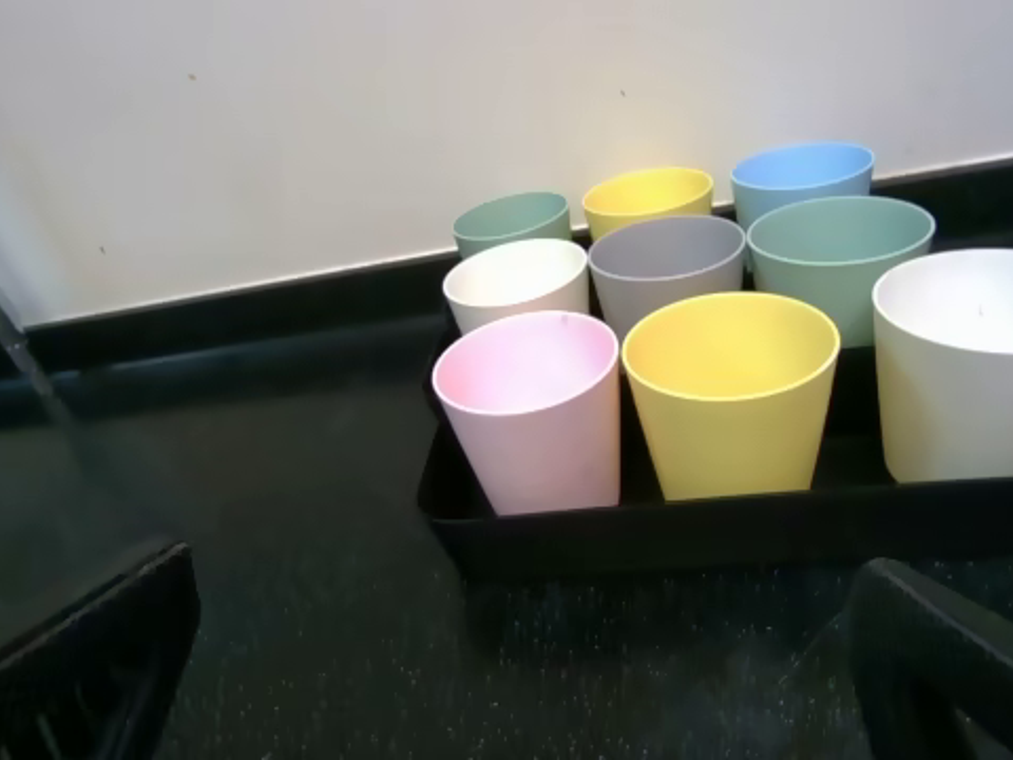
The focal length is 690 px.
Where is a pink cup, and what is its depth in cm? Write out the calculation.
Position in the image: (526, 372)
Opposite edges: (521, 315), (538, 511)
Apparent size = √((538 - 521)² + (511 - 315)²) = 197 px
Actual size ≈ 8.5 cm
Depth = focal length × actual size / apparent size = 690 × 8.5 / 197 = 29.8 cm
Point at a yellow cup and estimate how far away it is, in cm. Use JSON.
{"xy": [727, 355], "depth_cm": 29.2}
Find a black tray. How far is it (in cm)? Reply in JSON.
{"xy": [864, 518], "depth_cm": 24.2}
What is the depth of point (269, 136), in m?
0.48
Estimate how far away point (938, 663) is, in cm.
7.5
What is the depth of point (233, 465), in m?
0.41
